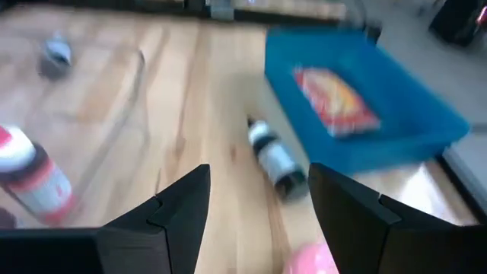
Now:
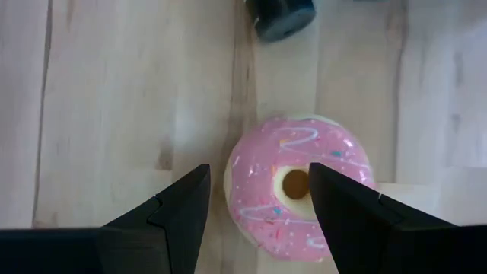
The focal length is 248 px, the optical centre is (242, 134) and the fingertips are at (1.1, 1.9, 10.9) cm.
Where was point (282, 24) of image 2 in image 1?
[297, 192]
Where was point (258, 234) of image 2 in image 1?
out of view
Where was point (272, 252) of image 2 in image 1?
out of view
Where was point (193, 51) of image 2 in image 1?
[244, 210]
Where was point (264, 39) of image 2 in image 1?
[285, 203]
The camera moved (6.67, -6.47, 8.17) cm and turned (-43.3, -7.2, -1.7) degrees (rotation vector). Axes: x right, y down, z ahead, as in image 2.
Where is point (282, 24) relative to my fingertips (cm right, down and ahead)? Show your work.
Match in image 1: (297, 192)
Lens distortion: small
Without the rotation = (297, 192) rotated by (43.3, 7.2, 1.7) degrees = (343, -9)
Shift in x = 343 - 282 = 61 px
Pixels from centre = 343 - 242 = 101 px
Depth = (focal length · move right - pixels from centre · move ahead) / shift = (248 · 6.67 - 101 · 8.17) / 61 = (1654.16 - 825.17) / 61 = 828.99 / 61 = 13.6 cm
Right of the camera = (x - centre x) · depth / focal length = (282 - 242) · 13.6 / 248 = 2.2 cm
Down from the camera = (y - centre y) · depth / focal length = (24 - 134) · 13.6 / 248 = -6.0 cm
Offset = (right, down, depth) - fingertips = (2.2, -6.0, 13.6) - (1.1, 1.9, 10.9) = (1.1, -7.9, 2.7) cm
If I closed now, would that point be between the fingertips? no
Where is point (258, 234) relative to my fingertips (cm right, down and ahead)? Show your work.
Match in image 1: out of view, so can't triangulate
Depth by eye ≈ 13.0 cm
Right of the camera = (x - centre x) · depth / focal length = (258 - 242) · 13.0 / 248 = 0.8 cm
Down from the camera = (y - centre y) · depth / focal length = (234 - 134) · 13.0 / 248 = 5.2 cm
Offset = (right, down, depth) - fingertips = (0.8, 5.2, 13.0) - (1.1, 1.9, 10.9) = (-0.3, 3.3, 2.1) cm
If I closed now, would that point be between the fingertips? no
